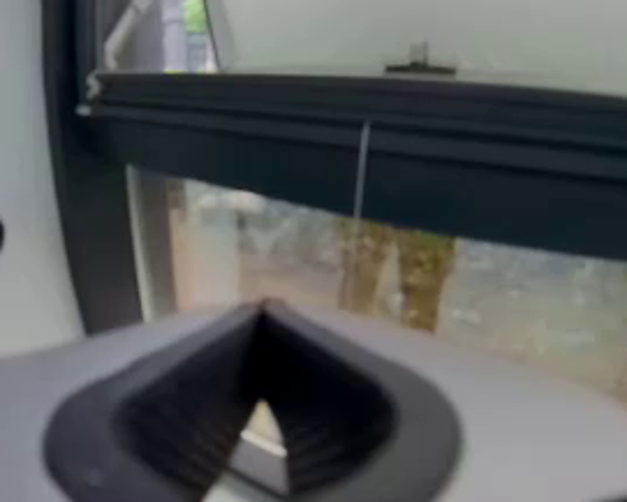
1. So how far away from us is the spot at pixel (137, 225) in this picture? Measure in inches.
It's 23.6 in away.
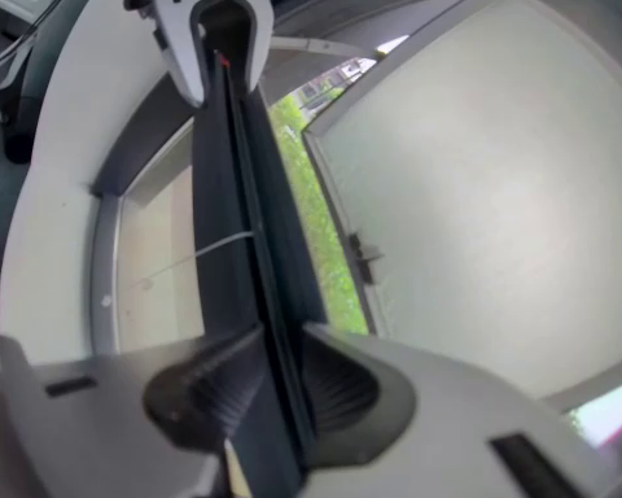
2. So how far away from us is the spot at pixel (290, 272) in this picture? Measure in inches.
It's 5.4 in away.
